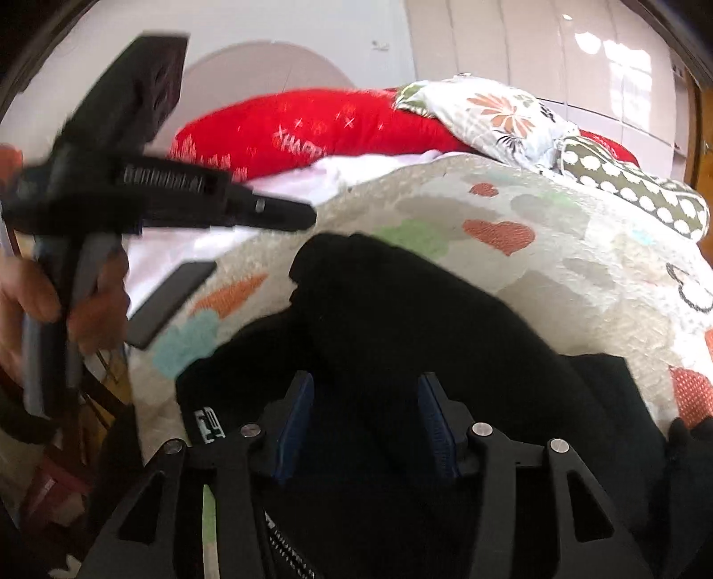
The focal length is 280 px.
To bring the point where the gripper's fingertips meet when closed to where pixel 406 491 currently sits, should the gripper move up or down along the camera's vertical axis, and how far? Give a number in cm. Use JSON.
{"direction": "down", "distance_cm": 5.1}

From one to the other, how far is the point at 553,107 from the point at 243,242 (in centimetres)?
209.1

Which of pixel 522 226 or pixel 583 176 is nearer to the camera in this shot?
pixel 522 226

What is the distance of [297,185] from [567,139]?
2.086 ft

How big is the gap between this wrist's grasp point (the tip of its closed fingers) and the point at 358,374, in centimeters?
2.4

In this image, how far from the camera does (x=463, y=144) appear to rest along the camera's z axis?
1.951ft

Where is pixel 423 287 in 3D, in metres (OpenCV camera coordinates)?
(0.040, -0.013, 0.181)

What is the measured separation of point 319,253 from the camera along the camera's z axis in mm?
216

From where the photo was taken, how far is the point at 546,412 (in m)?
0.108

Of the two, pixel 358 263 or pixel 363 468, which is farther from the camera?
pixel 358 263

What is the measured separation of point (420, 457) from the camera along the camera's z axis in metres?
0.119

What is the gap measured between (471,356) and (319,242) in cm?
15.2

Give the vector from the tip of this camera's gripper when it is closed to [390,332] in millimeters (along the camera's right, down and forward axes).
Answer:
(15, -22, 37)

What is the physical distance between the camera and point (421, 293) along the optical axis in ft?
0.588

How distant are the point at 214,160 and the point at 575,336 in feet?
2.851

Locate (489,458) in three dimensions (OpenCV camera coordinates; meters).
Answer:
(0.034, 0.041, 0.060)

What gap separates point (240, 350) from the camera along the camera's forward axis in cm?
16.9

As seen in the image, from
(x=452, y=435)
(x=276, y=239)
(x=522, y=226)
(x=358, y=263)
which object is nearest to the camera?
(x=452, y=435)

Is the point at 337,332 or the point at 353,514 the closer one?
the point at 353,514

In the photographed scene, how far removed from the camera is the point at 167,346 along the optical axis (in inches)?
8.97

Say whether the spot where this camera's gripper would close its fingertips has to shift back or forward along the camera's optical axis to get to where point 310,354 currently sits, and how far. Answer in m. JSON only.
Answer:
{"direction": "forward", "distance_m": 0.044}

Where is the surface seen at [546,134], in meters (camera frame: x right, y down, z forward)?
(0.488, -0.464, 0.503)

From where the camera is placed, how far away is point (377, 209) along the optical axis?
0.384 meters

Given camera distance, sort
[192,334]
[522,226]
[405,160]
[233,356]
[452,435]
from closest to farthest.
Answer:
[452,435]
[233,356]
[192,334]
[522,226]
[405,160]

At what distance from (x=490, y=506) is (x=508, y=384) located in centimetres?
9.4

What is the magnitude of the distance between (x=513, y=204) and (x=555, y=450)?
385 millimetres

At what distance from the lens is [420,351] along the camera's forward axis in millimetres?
153
